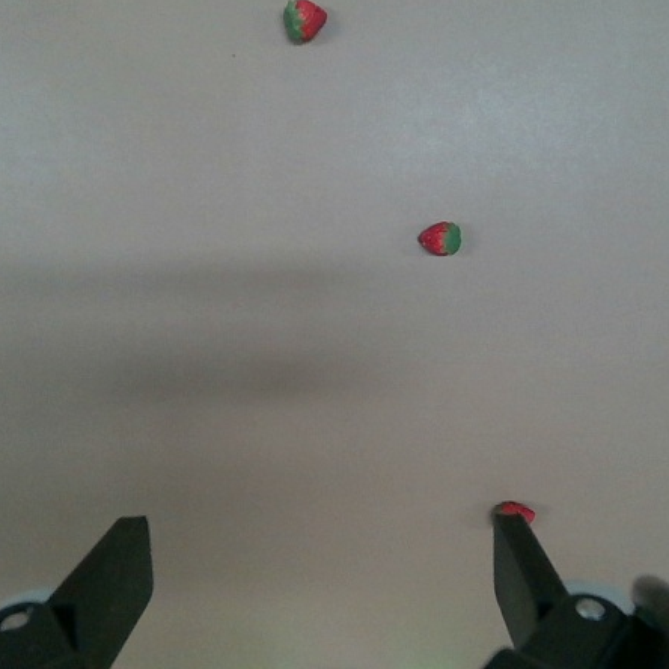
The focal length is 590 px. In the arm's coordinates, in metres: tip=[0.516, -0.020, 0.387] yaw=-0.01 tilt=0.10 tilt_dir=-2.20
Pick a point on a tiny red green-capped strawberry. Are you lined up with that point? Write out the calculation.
Tiny red green-capped strawberry: at (305, 17)
Going straight down, the gripper lands at: (368, 291)
Offset right in the picture ≈ -0.050 m
Offset up in the picture ≈ 0.238 m
Picture right, in the arm's axes = (cos(yaw), sin(yaw)) = (cos(-0.01), sin(-0.01)) = (1.000, -0.010)
Picture up, in the arm's axes = (-sin(yaw), cos(yaw)) = (0.010, 1.000)
Move = offset right × picture right + offset up × picture up = -0.050 × (1.000, -0.010) + 0.238 × (0.010, 1.000) = (-0.048, 0.238) m
Target = tip + move = (0.516, -0.020) + (-0.048, 0.238) = (0.468, 0.218) m
Distance to move = √((-0.048)² + 0.238²) = 0.243 m
Lined up (within 0.02 m)? 0.243 ≥ 0.02, so no
